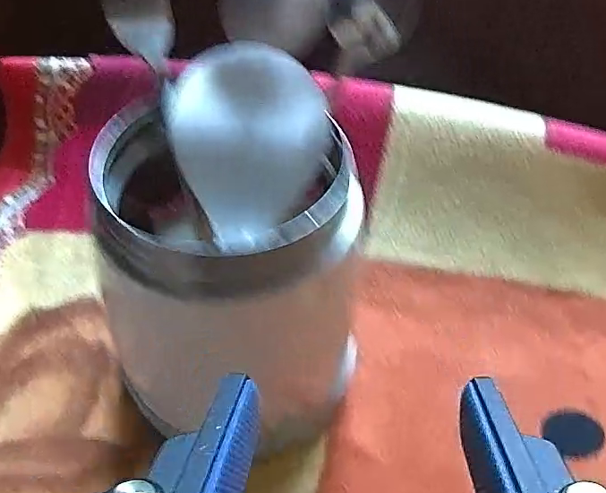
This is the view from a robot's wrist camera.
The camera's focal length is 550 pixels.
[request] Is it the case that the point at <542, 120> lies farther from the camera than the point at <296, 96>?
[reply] Yep
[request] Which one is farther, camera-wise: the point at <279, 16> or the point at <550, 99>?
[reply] The point at <550, 99>
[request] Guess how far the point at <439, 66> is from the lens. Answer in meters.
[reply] 0.980 meters
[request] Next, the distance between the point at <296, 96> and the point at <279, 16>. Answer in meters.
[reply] 0.027 meters
